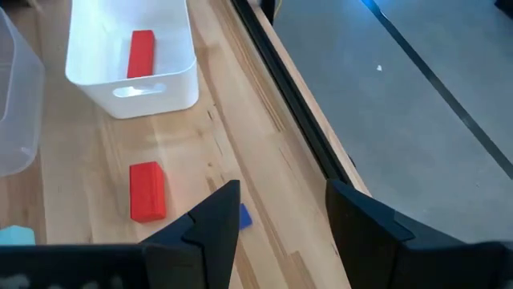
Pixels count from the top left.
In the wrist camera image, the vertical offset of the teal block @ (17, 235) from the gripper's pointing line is 116 millimeters down.
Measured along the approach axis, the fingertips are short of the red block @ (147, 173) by 162 millimeters.
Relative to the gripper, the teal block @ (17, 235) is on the left.
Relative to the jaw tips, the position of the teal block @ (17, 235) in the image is lower.
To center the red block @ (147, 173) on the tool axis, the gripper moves 139 millimeters left and 75 millimeters down.
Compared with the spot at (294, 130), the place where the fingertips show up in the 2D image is lower.
